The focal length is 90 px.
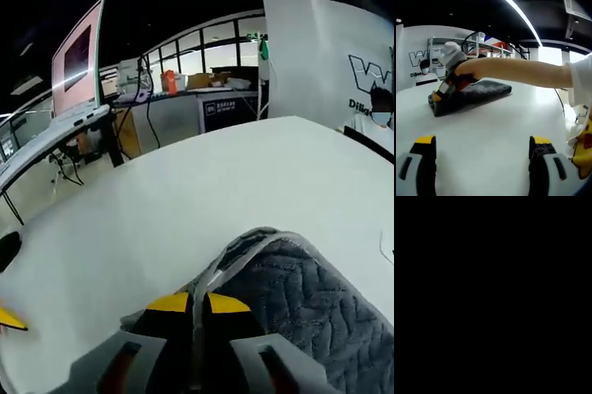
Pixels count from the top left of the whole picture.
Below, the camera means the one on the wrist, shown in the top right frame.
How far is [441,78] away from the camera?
1.868 meters

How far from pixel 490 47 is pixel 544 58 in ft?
13.153

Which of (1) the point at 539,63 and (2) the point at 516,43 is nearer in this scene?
(1) the point at 539,63

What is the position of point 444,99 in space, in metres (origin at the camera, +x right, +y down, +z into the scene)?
(-0.156, 0.005, 0.241)

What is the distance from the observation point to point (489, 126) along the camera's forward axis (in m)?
0.194

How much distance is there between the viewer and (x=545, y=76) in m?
0.211

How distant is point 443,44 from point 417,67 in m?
1.111

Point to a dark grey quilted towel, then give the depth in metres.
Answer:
(470, 95), 0.282 metres

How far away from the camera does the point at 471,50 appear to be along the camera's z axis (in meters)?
2.873

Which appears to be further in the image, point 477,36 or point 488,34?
point 488,34

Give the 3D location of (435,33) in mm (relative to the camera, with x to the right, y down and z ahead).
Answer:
(-1793, -2076, 1685)

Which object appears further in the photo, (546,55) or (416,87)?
(546,55)

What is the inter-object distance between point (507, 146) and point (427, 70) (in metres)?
1.804

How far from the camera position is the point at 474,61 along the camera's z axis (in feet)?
0.732

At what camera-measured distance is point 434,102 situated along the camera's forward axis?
24.2 centimetres

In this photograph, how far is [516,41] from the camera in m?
4.760

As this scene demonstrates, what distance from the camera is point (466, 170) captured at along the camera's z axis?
86 millimetres

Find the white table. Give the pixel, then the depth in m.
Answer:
(488, 130), 0.179 m

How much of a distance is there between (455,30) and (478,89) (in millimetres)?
3339
